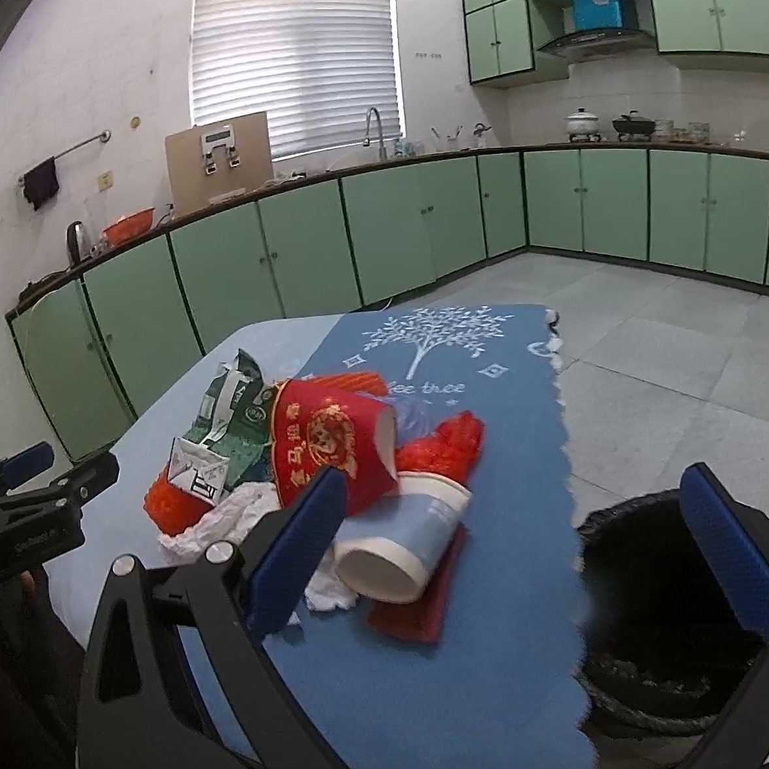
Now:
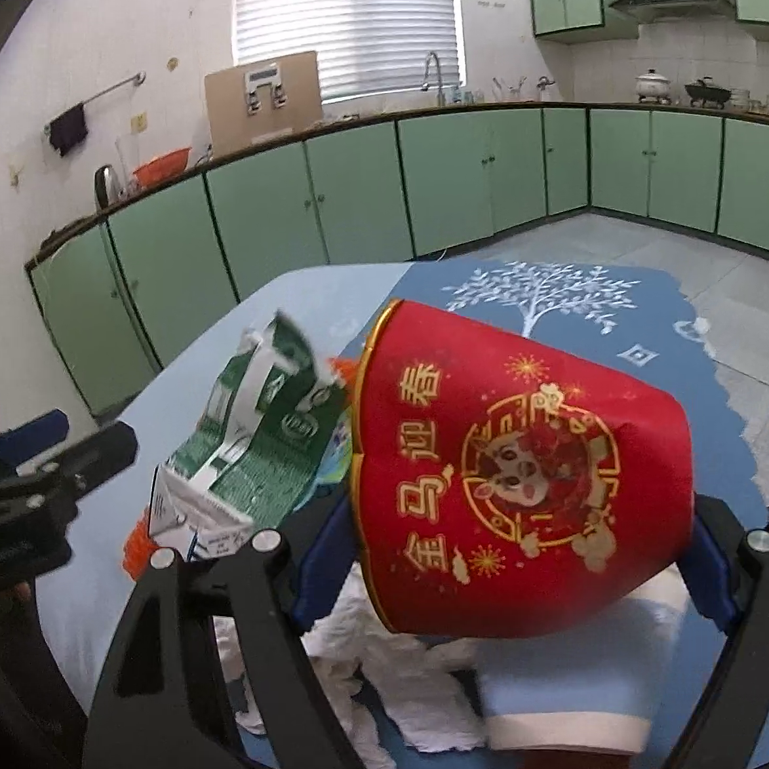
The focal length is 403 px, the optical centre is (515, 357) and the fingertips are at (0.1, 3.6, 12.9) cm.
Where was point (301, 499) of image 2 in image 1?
[257, 457]
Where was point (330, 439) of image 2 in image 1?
[272, 422]
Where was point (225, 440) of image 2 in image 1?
[212, 429]
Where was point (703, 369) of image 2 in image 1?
[545, 377]
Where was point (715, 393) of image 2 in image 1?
[549, 393]
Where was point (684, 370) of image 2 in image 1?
[529, 379]
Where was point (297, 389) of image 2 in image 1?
[253, 391]
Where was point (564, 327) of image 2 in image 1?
[446, 355]
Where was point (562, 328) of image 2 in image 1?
[444, 356]
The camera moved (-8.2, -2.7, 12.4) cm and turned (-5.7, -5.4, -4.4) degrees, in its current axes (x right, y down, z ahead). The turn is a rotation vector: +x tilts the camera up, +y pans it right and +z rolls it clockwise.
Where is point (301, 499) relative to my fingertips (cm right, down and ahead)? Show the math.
Same point in image 1: (257, 457)
Lens distortion: large, but it has little effect on this depth
Without the rotation = (257, 457) rotated by (5.7, 5.4, 4.4) degrees = (306, 394)
Parallax in y = 394 - 499 = -105 px
Pixels from centre = 394 - 357 = 37 px
Depth = (focal length × move down - pixels from centre × move ahead) / parallax = (403 × (-2.7) - 37 × 12.4) / (-105) = (-1088.1 - 458.8) / (-105) = -1546.9 / (-105) = 14.7 cm
Right of the camera ≈ -9.1 cm
Down from the camera ≈ 6.1 cm
Offset = (right, down, depth) - fingertips = (-9.1, 6.1, 14.7) - (0.1, 3.6, 12.9) = (-9.2, 2.5, 1.8) cm
Between the fingers? no
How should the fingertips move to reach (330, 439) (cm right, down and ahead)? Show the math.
Same point in image 1: (272, 422)
Lens distortion: large, but it has little effect on this depth
Without the rotation = (272, 422) rotated by (5.7, 5.4, 4.4) degrees = (320, 363)
Parallax in y = 363 - 439 = -76 px
Pixels from centre = 363 - 357 = 6 px
Depth = (focal length × move down - pixels from centre × move ahead) / parallax = (403 × (-2.7) - 6 × 12.4) / (-76) = (-1088.1 - 74.4) / (-76) = -1162.5 / (-76) = 15.3 cm
Right of the camera ≈ -7.7 cm
Down from the camera ≈ 3.4 cm
Offset = (right, down, depth) - fingertips = (-7.7, 3.4, 15.3) - (0.1, 3.6, 12.9) = (-7.8, -0.2, 2.4) cm
Between the fingers? no
